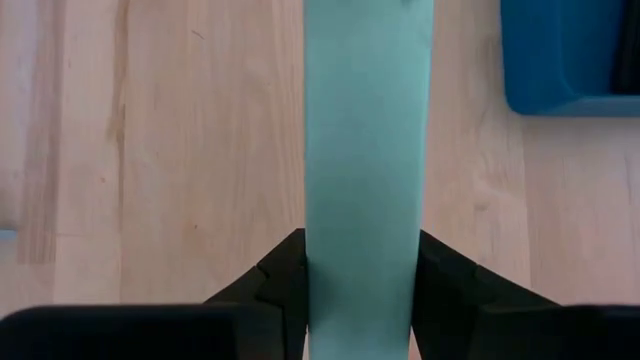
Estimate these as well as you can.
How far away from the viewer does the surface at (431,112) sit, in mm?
Maybe 273mm.
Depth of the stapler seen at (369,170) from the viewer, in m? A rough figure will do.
Around 0.07m.
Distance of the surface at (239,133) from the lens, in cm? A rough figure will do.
26cm from the camera.
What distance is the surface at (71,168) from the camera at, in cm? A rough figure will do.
I'd estimate 25cm.
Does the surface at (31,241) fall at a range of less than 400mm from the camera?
yep
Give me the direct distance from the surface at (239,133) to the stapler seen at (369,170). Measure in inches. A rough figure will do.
About 8in, straight-line.
